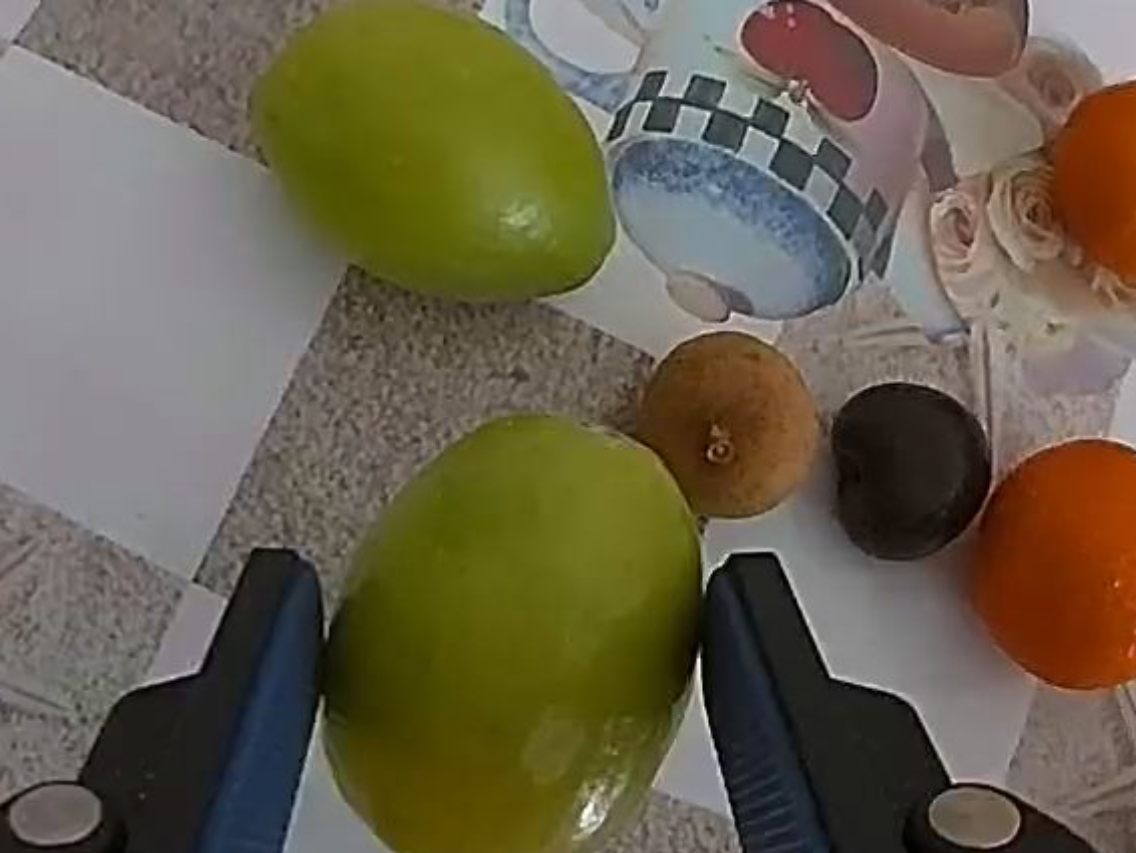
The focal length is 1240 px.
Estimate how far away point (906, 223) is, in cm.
20.5
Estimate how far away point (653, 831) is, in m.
0.169
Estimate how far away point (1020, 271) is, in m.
0.207
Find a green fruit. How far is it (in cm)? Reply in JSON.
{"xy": [514, 633], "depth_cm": 10.8}
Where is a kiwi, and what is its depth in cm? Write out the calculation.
Position in the image: (727, 416)
Edges: (675, 347), (787, 494)
Size in the image = √((787 - 675)² + (494 - 347)²) = 185 px
Actual size ≈ 2.6 cm
Distance = focal length · actual size / size in the image = 1240 · 2.6 / 185 = 17.4 cm
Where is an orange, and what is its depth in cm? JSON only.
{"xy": [1094, 550], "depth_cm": 16.2}
